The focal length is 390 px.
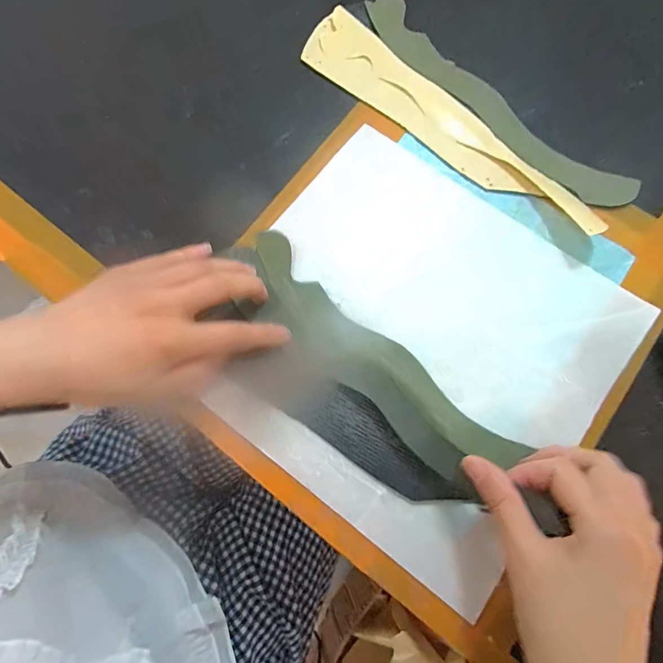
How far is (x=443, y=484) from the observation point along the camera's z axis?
0.261 m

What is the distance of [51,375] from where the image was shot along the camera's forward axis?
0.728 ft

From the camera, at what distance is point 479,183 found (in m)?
0.329

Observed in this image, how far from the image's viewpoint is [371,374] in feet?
0.911

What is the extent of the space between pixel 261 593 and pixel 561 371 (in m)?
0.344

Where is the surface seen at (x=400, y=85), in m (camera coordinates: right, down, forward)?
(0.060, -0.218, 0.353)

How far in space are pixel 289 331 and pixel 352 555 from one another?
0.154 metres

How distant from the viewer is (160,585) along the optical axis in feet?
1.097

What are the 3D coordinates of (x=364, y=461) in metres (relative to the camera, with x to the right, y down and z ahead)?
(0.022, 0.089, 0.268)

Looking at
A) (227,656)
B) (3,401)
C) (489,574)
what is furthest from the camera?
(227,656)

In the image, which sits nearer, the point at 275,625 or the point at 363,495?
the point at 363,495

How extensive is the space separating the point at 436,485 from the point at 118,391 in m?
0.211

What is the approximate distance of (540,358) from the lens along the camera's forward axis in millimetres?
293

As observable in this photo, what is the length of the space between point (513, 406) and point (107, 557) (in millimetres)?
341

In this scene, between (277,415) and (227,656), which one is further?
(227,656)

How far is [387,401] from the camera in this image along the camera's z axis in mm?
272

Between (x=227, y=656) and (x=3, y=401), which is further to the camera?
(x=227, y=656)

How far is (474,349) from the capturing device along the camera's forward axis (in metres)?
0.295

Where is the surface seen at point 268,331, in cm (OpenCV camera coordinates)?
(-4.4, 0.0, 27.2)

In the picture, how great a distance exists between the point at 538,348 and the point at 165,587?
0.365m

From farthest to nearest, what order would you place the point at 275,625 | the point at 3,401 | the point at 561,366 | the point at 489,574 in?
the point at 275,625, the point at 561,366, the point at 489,574, the point at 3,401

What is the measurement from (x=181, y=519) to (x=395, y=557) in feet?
0.762

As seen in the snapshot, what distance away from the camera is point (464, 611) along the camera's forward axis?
0.804ft
